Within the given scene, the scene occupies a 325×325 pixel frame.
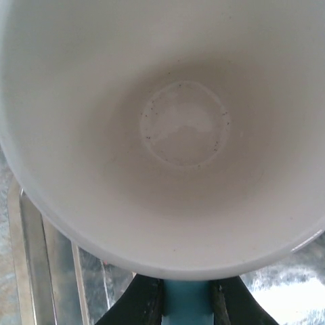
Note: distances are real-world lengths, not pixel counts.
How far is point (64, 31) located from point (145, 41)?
1.34 inches

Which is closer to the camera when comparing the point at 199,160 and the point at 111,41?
the point at 111,41

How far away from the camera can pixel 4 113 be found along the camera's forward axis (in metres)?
0.06

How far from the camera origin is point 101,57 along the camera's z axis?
93 millimetres

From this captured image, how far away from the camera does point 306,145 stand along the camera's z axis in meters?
0.07

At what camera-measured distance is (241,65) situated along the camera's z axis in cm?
10.5

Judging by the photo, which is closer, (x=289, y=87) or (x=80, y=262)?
(x=289, y=87)

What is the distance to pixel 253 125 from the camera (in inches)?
4.30

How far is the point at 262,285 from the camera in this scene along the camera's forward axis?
0.20m

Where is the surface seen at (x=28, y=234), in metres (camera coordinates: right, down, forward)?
(-0.105, 0.056, 0.214)

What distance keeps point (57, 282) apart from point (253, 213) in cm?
19.7

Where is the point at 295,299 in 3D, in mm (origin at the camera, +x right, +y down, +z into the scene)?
(105, 108, 200)

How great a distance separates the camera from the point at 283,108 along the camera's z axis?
89 mm

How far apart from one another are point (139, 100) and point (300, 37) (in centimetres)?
7.6

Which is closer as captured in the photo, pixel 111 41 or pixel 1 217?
pixel 111 41

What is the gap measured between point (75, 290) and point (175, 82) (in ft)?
0.58

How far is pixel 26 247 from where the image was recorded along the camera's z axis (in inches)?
8.40
